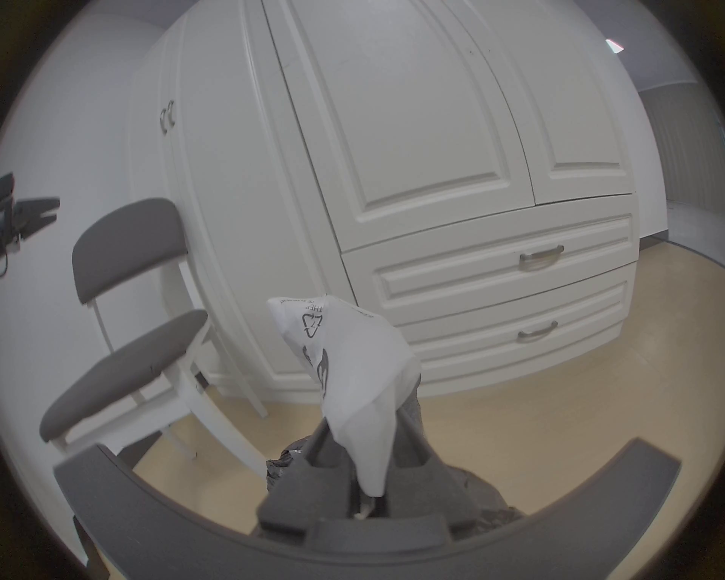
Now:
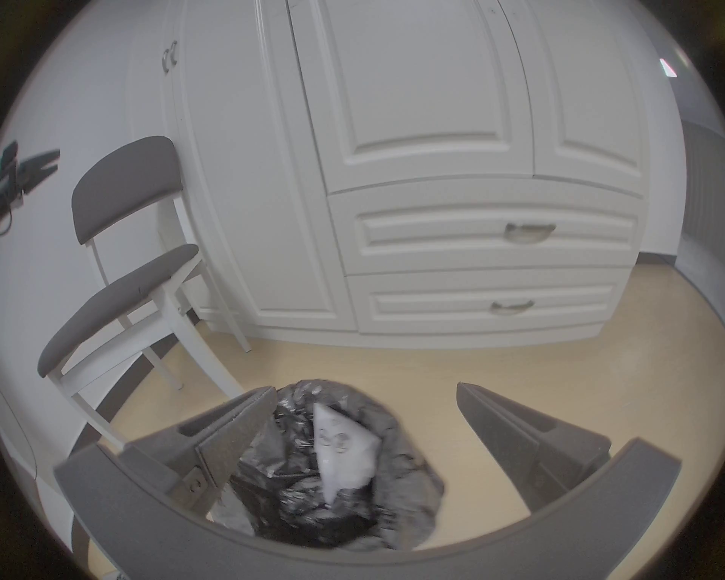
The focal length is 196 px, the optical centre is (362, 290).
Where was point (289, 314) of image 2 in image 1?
[309, 376]
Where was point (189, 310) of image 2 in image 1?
[198, 375]
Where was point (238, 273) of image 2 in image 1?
[251, 337]
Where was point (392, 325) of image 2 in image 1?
[420, 374]
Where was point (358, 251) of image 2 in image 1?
[378, 305]
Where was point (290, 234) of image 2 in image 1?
[305, 295]
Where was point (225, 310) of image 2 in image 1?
[239, 376]
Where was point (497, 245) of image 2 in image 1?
[513, 277]
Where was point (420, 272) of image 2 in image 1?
[443, 318]
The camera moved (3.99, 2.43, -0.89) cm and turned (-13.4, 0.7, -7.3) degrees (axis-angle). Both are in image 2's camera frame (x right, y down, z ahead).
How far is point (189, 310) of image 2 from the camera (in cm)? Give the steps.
Match in image 1: (198, 375)
Lens distortion: too large to triangulate
Estimated depth ~ 85.8 cm
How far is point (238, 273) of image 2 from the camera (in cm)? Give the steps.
Match in image 1: (251, 337)
Lens distortion: too large to triangulate
Estimated depth ~ 53.7 cm
